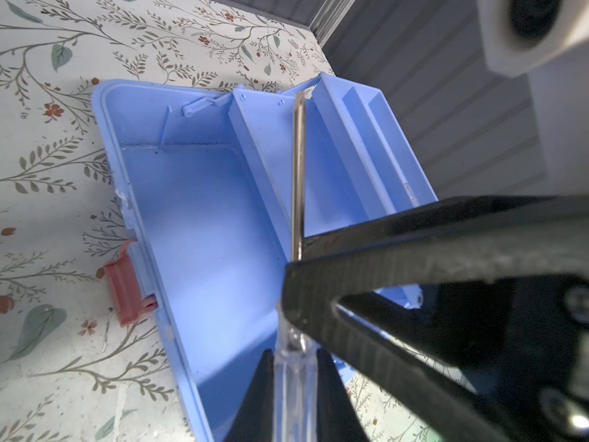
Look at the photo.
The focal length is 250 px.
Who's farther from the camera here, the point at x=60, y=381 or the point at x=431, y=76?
The point at x=431, y=76.
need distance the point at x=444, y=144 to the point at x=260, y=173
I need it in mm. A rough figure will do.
466 millimeters.
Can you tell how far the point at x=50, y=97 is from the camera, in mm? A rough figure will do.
220 millimeters.
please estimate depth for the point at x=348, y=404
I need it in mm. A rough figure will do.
64 millimeters.
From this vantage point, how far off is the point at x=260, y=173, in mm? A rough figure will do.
210 millimeters.
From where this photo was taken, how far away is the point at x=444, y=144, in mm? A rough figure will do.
511 millimeters.
